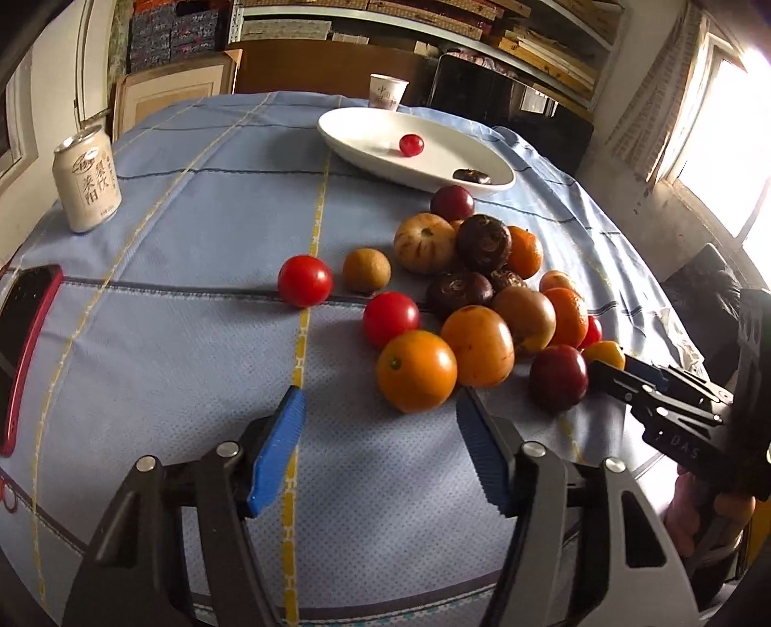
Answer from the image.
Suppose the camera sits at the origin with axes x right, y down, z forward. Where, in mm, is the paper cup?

(10, -415, 425)

